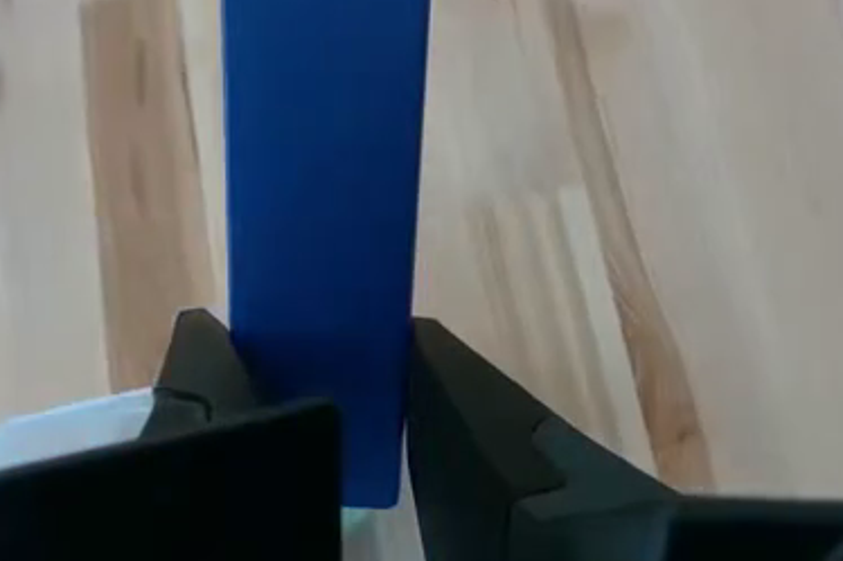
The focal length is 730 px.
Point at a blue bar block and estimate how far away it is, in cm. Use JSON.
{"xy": [325, 23], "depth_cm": 8.2}
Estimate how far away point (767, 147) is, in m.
0.225
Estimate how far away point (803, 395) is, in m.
0.210
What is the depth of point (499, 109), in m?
0.246
